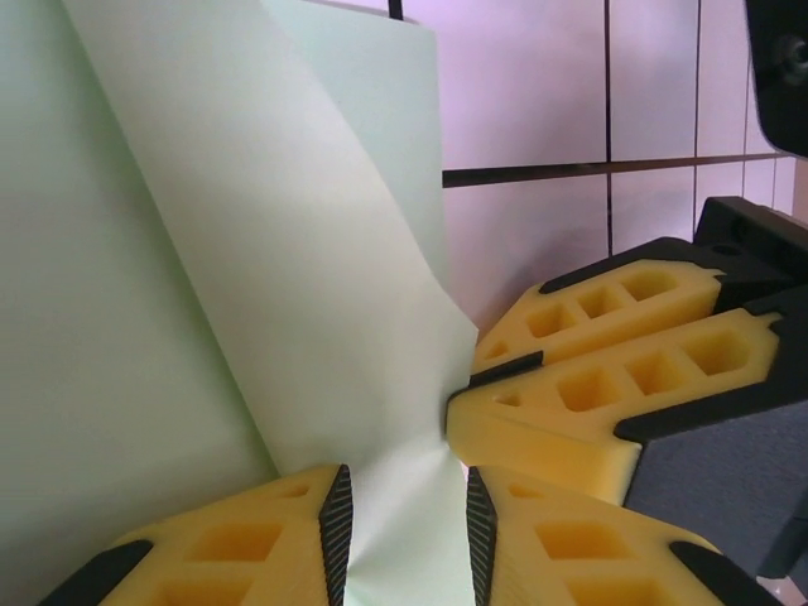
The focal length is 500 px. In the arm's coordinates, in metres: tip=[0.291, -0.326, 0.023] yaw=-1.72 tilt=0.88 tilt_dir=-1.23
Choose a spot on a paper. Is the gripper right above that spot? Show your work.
Paper: at (344, 340)
Spot straight below the gripper: (371, 471)
Offset right in the picture ~ -0.008 m
Offset up in the picture ~ 0.028 m
Picture right, in the arm's axes = (cos(yaw), sin(yaw)) = (cos(-1.72), sin(-1.72)) = (-0.149, -0.989)
Picture up, in the arm's axes = (-sin(yaw), cos(yaw)) = (0.989, -0.149)
Move = offset right * picture right + offset up * picture up = -0.008 * (-0.149, -0.989) + 0.028 * (0.989, -0.149) = (0.029, 0.004) m
New position = tip + move = (0.291, -0.326) + (0.029, 0.004) = (0.320, -0.322) m
Length of the move = sqrt(0.029**2 + 0.004**2) = 0.029 m
Lined up (within 0.02 m)? 0.029 >= 0.02, so no
